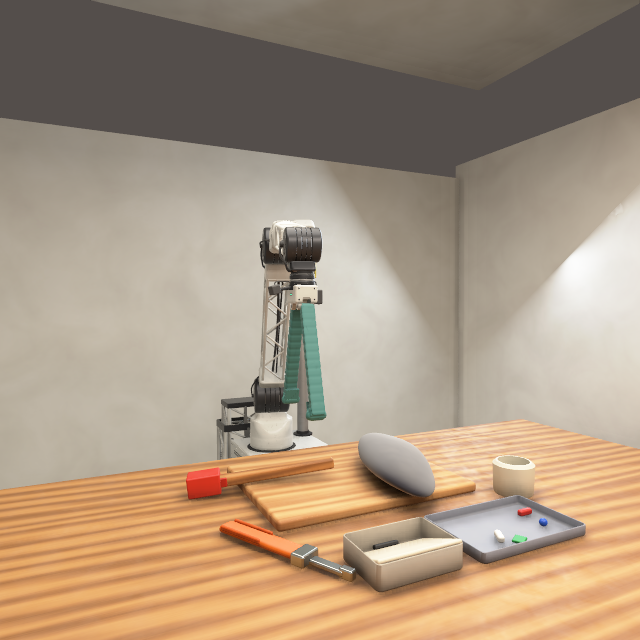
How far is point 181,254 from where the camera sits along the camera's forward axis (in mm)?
2918

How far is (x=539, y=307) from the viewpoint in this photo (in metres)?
3.130

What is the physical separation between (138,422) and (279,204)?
1.541 metres

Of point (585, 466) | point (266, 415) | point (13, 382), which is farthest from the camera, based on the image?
point (13, 382)

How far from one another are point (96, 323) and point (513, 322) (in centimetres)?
254.4

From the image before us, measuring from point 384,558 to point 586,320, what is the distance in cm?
251.5

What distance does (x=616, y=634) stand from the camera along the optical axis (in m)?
0.677

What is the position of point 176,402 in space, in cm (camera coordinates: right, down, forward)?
(-83.0, 47.7, 292.7)

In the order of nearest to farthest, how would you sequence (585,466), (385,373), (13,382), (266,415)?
(585,466) < (266,415) < (13,382) < (385,373)

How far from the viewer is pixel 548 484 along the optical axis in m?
1.241

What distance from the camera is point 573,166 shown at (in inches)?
114.18

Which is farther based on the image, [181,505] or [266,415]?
[266,415]

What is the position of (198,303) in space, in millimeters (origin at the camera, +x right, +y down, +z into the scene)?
(-712, -97, 2967)

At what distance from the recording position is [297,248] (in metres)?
1.234

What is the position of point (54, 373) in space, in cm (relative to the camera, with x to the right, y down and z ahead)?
(-139.2, 28.1, 265.5)

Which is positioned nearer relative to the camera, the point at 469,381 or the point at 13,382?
the point at 13,382

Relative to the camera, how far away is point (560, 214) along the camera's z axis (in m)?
2.983

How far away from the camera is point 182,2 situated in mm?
2740

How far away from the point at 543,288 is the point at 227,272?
192.7 centimetres

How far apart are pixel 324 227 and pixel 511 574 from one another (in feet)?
8.836

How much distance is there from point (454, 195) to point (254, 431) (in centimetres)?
249.6

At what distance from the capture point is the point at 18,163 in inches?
100.84

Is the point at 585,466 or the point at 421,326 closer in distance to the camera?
the point at 585,466
